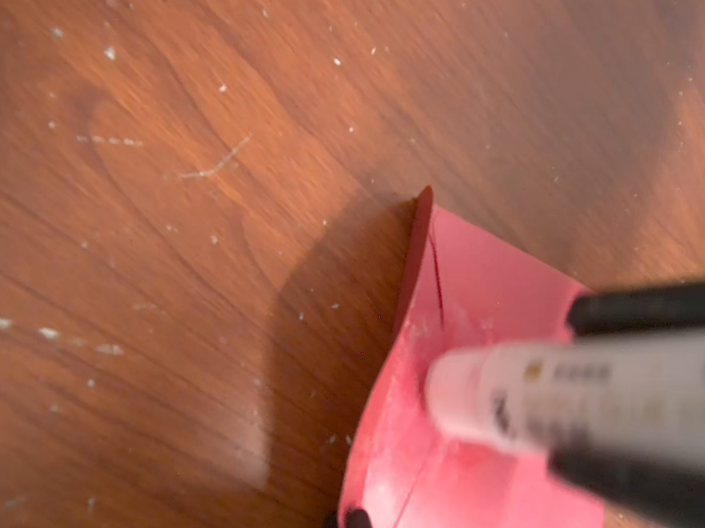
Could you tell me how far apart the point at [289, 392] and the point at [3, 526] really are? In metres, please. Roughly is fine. Roughly 0.06 metres.
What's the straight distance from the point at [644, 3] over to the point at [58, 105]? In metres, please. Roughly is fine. Just about 0.26 metres.
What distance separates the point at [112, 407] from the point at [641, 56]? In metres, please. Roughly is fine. It's about 0.26 metres.
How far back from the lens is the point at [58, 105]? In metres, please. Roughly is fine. Maybe 0.08 metres.
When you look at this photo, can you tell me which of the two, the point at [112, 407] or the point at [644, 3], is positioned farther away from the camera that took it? It's the point at [644, 3].
